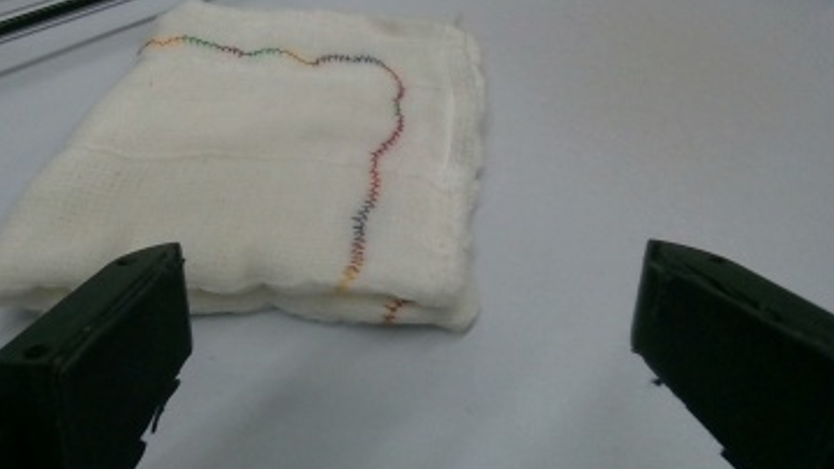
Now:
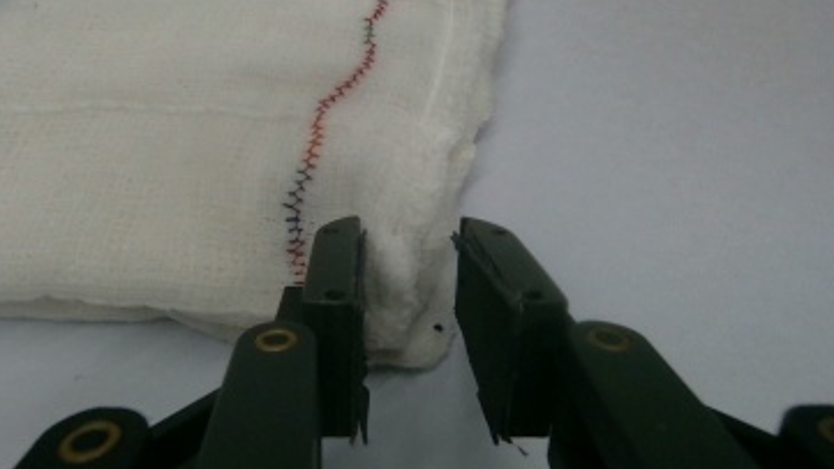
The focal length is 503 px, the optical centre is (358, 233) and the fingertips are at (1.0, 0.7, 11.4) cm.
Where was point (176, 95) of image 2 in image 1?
[264, 148]
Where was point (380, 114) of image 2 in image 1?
[415, 162]
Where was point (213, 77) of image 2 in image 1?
[289, 135]
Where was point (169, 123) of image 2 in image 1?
[263, 166]
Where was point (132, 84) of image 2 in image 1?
[228, 140]
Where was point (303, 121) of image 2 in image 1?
[362, 166]
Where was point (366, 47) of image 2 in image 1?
[397, 117]
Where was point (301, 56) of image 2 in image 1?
[351, 121]
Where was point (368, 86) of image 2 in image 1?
[403, 143]
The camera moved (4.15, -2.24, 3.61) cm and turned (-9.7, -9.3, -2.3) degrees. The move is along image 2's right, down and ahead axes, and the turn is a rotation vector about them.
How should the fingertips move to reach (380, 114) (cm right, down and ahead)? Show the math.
Same point in image 1: (415, 162)
Lens distortion: small
With the camera's turn undone = (415, 162) rotated by (9.7, 9.3, 2.3) degrees = (509, 72)
Parallax in x = 509 - 380 = 129 px
Pixels from centre = 509 - 358 = 151 px
Depth = (focal length * move right - pixels from centre * move ahead) / parallax = (503 * 4.15 - 151 * 3.61) / 129 = (2087.45 - 545.11) / 129 = 1542.34 / 129 = 12.0 cm
Right of the camera = (x - centre x) * depth / focal length = (380 - 358) * 12.0 / 503 = 0.5 cm
Down from the camera = (y - centre y) * depth / focal length = (114 - 233) * 12.0 / 503 = -2.8 cm
From the fingertips = (right, down, depth) - fingertips = (0.5, -2.8, 12.0) - (1.0, 0.7, 11.4) = (-0.5, -3.5, 0.6) cm
Is that point where the fingertips would close? no
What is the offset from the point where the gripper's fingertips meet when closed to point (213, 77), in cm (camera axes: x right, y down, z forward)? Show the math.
Same point in image 1: (289, 135)
Lens distortion: small
With the camera's turn undone = (289, 135) rotated by (9.7, 9.3, 2.3) degrees = (376, 43)
Parallax in x = 376 - 213 = 163 px
Pixels from centre = 376 - 358 = 18 px
Depth = (focal length * move right - pixels from centre * move ahead) / parallax = (503 * 4.15 - 18 * 3.61) / 163 = (2087.45 - 64.98) / 163 = 2022.47 / 163 = 12.4 cm
Right of the camera = (x - centre x) * depth / focal length = (213 - 358) * 12.4 / 503 = -3.6 cm
Down from the camera = (y - centre y) * depth / focal length = (77 - 233) * 12.4 / 503 = -3.8 cm
From the fingertips = (right, down, depth) - fingertips = (-3.6, -3.8, 12.4) - (1.0, 0.7, 11.4) = (-4.6, -4.5, 1.0) cm
Is that point where the fingertips would close? no
